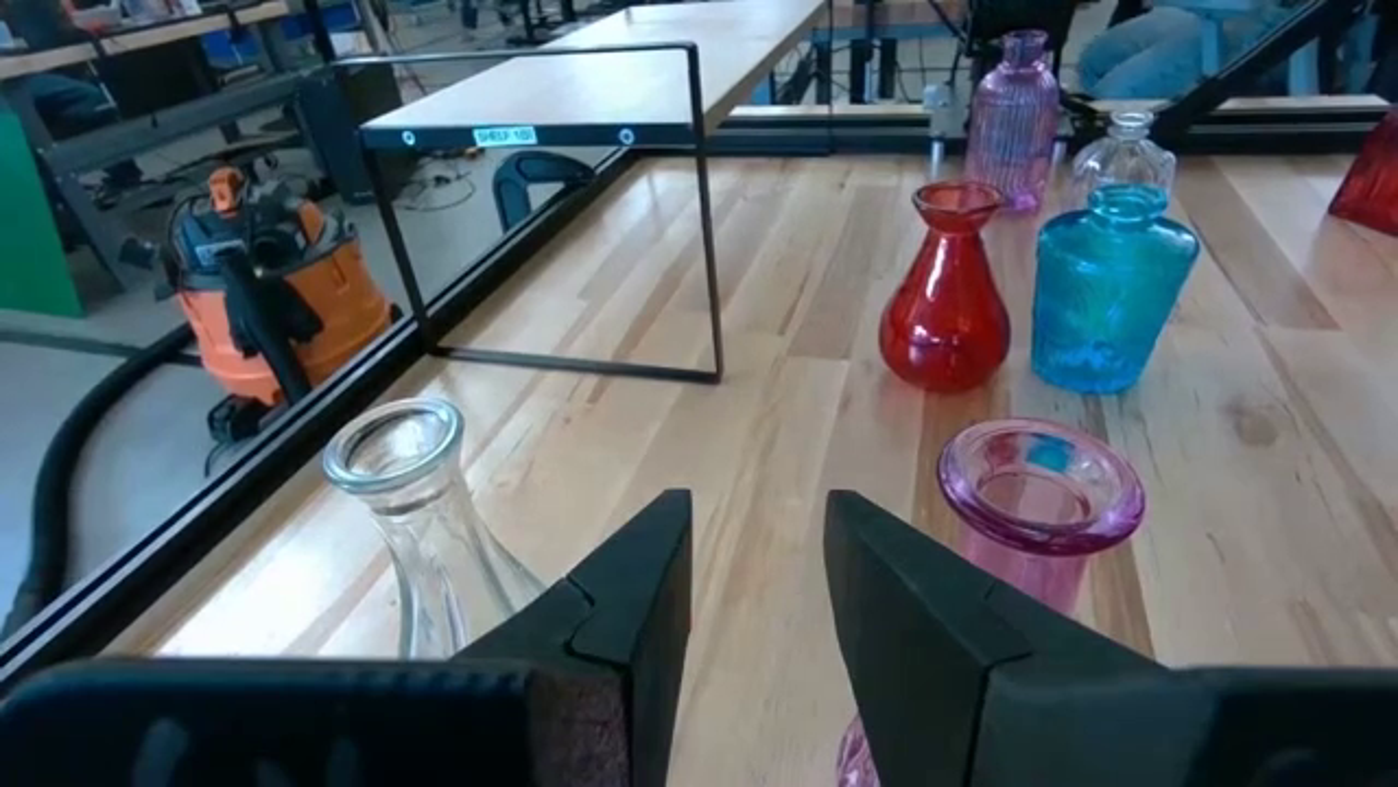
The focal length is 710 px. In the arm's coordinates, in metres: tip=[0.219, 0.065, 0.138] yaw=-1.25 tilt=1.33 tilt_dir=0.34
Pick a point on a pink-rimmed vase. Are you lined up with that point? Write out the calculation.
Pink-rimmed vase: at (1043, 492)
Going straight down, the gripper lands: below the image
Error right in the image ~ 0.051 m
Error up in the image ~ 0.017 m
Image right, in the arm's axes = (cos(yaw), sin(yaw)) = (cos(-1.25), sin(-1.25)) = (0.315, -0.949)
Image up, in the arm's axes = (-sin(yaw), cos(yaw)) = (0.949, 0.315)
Move = error right * image right + error up * image up = 0.051 * (0.315, -0.949) + 0.017 * (0.949, 0.315) = (0.032, -0.043) m
New position = tip + move = (0.219, 0.065) + (0.032, -0.043) = (0.251, 0.022) m
Length of the move = sqrt(0.032**2 + (-0.043)**2) = 0.054 m
Lined up (within 0.02 m)? 0.054 >= 0.02, so no
